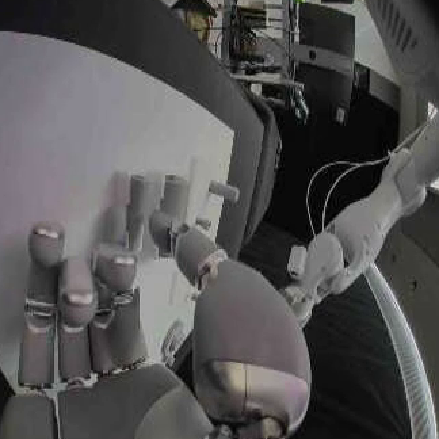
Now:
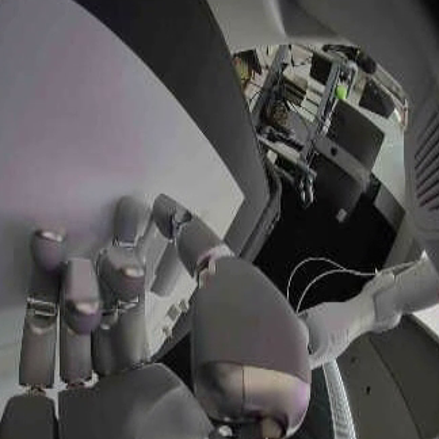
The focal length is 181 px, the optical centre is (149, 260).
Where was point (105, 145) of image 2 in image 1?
[72, 132]
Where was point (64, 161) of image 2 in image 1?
[39, 163]
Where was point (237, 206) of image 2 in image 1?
[230, 143]
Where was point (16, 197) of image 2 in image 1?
[7, 212]
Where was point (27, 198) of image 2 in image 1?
[17, 209]
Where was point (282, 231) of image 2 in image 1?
[289, 158]
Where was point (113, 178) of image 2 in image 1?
[90, 159]
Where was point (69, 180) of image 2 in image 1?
[50, 177]
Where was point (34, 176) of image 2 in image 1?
[17, 187]
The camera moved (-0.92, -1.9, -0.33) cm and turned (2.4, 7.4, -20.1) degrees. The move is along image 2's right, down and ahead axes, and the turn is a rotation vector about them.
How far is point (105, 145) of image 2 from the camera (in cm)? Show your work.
Same point in image 1: (72, 132)
Lens distortion: too large to triangulate
Depth ≈ 9.1 cm
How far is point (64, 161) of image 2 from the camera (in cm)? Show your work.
Same point in image 1: (39, 163)
Lens distortion: too large to triangulate
Depth ≈ 8.1 cm
